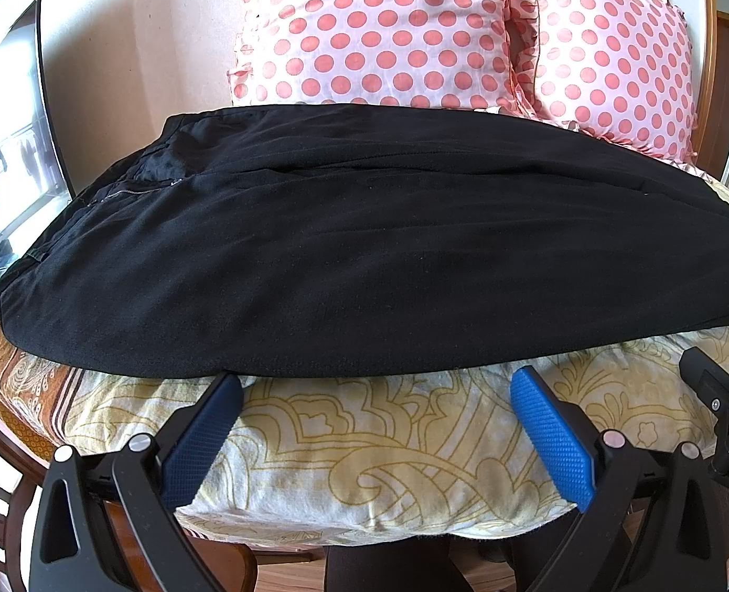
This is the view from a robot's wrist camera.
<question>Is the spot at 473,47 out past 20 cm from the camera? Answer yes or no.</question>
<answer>Yes</answer>
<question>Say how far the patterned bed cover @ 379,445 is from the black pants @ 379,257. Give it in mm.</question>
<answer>About 94 mm apart.</answer>
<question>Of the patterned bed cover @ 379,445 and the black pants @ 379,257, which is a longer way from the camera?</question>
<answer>The black pants, I'd say.</answer>
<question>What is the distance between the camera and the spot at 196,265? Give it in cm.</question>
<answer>Estimated at 16 cm.</answer>
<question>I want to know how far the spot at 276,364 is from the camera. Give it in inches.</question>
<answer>About 5 in.</answer>
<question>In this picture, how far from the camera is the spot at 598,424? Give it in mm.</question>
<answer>That's 90 mm.</answer>
